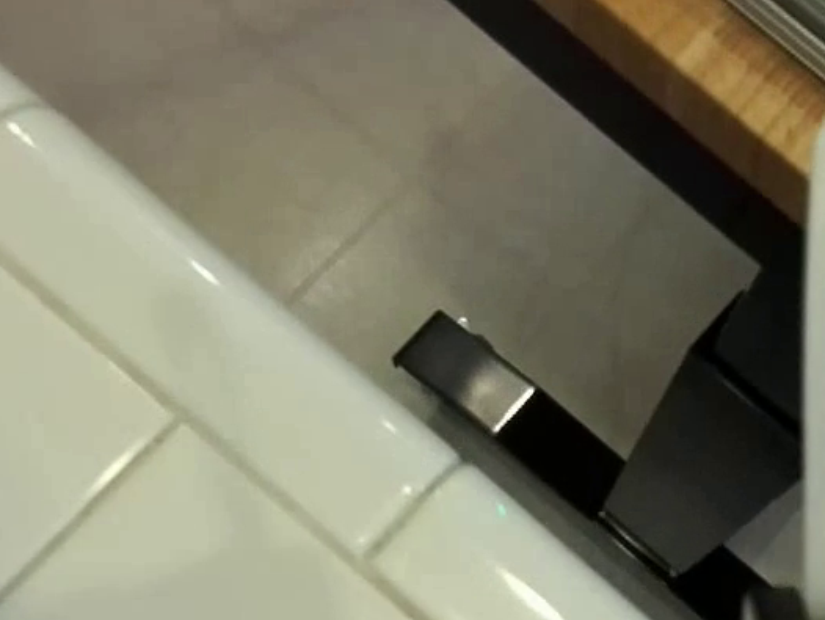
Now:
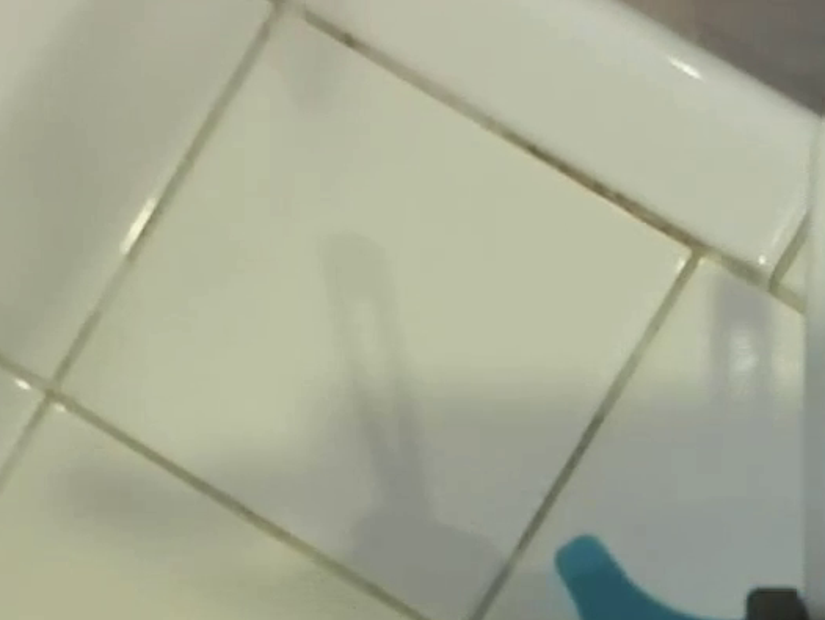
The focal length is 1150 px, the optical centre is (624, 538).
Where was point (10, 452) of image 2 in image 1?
out of view
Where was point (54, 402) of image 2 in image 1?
out of view
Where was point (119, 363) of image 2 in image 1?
out of view
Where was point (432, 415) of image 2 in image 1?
out of view
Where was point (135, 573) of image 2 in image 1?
out of view
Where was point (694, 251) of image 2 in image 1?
out of view
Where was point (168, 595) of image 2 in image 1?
out of view
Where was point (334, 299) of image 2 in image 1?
out of view
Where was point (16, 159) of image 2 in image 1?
out of view
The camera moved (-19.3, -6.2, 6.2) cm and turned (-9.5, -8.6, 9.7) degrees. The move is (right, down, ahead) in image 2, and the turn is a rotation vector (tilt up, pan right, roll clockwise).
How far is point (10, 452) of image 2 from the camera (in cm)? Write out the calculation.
In image 1: out of view, so can't triangulate
Depth by eye: about 26.7 cm
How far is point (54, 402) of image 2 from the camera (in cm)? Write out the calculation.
In image 1: out of view, so can't triangulate
Depth by eye: about 26.7 cm
